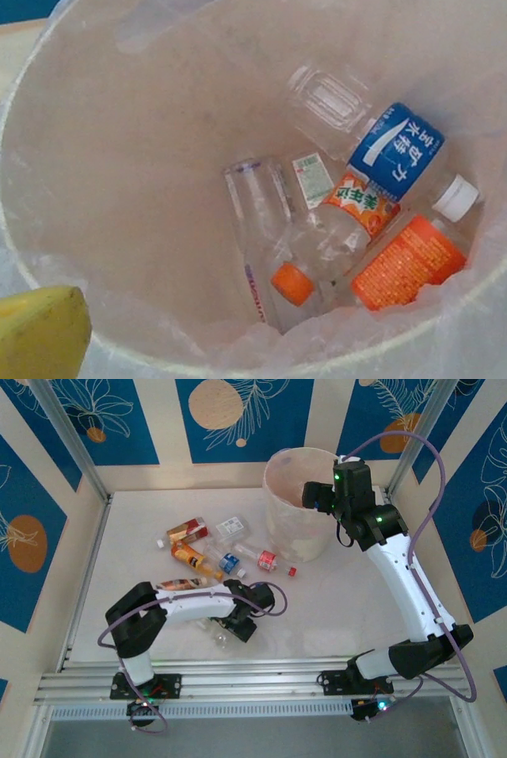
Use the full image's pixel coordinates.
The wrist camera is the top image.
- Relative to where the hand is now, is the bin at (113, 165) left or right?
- Left
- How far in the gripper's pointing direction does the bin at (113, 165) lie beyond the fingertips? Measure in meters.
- Approx. 0.190m
